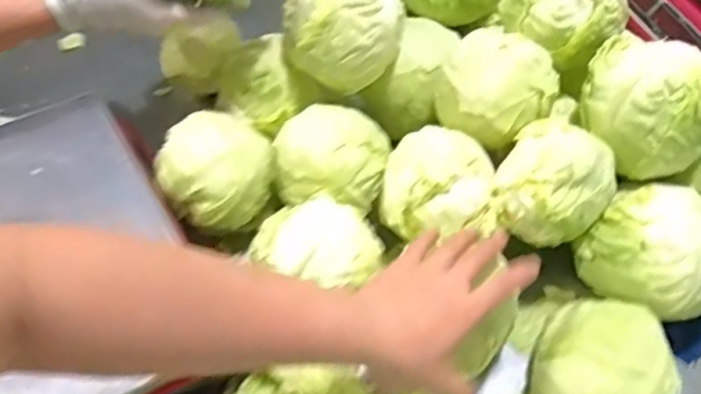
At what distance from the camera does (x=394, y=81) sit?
0.645 metres

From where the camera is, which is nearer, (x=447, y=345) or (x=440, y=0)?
(x=447, y=345)

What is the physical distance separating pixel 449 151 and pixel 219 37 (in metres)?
0.290

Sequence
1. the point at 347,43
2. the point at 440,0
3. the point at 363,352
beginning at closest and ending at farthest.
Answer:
the point at 363,352
the point at 347,43
the point at 440,0

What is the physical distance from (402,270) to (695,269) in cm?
24.9

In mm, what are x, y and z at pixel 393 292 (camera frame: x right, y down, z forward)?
(30, 67, 433)

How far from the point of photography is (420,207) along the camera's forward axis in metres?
0.563

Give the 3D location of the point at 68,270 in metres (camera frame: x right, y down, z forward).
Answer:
(-0.125, 0.032, 0.275)

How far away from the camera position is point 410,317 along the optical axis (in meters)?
0.423

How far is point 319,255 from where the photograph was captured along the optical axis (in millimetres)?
508

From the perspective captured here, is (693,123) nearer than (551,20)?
Yes

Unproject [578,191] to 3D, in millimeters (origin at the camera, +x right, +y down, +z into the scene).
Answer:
(190, -4, 518)

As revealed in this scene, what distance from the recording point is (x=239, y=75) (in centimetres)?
64.1

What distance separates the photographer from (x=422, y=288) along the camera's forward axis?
44.9 centimetres

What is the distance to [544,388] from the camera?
0.510 m

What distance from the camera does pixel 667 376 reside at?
1.576ft

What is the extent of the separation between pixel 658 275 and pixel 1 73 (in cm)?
72.5

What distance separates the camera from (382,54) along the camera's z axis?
59.8 centimetres

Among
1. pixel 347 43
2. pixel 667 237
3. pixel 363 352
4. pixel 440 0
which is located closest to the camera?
pixel 363 352

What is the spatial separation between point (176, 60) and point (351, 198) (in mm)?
265

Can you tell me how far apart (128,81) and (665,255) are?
1.927 ft

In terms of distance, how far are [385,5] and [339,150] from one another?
0.468 feet

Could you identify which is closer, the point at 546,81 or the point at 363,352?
the point at 363,352
